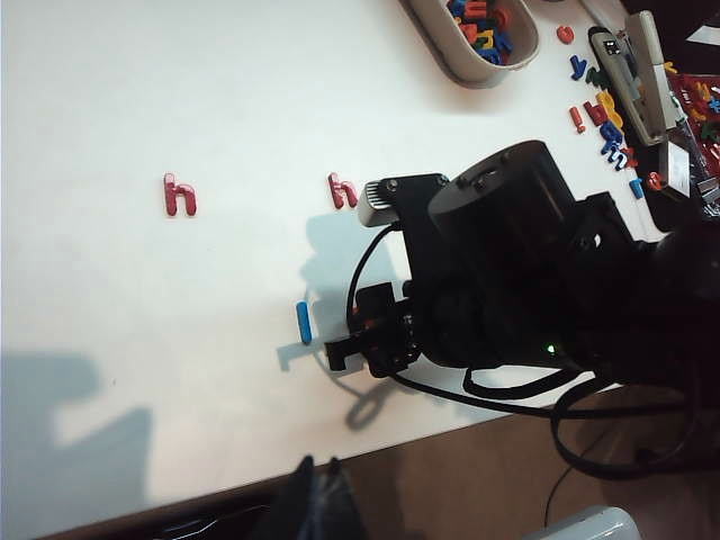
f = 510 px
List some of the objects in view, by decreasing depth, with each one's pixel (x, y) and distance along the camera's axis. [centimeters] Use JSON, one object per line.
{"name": "gray stapler", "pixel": [636, 72], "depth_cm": 65.1}
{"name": "blue plastic stick", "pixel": [636, 186], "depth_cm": 61.3}
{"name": "beige plastic container", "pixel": [434, 16], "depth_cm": 51.1}
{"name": "blue plastic stick", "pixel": [303, 313], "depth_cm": 39.7}

